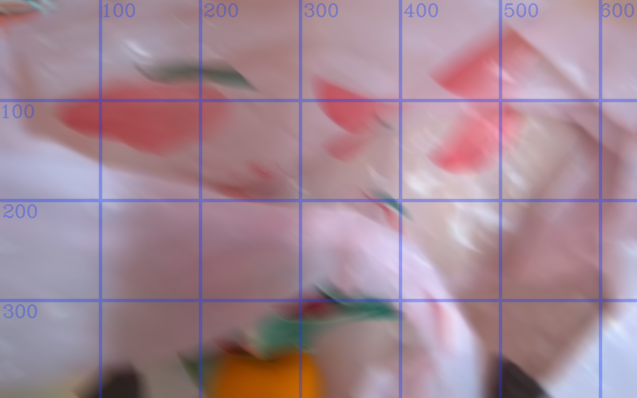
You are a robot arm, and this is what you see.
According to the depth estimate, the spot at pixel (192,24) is eleven centimetres from the camera.
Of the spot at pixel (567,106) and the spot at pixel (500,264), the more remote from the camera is the spot at pixel (500,264).
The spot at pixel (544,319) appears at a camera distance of twenty-three centimetres.
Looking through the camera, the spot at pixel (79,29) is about ten centimetres away.
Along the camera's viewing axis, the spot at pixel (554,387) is fourteen centimetres out.
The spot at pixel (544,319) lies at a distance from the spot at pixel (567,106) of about twelve centimetres.
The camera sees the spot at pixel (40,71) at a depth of eleven centimetres.
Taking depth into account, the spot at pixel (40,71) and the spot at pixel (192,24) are five centimetres apart.
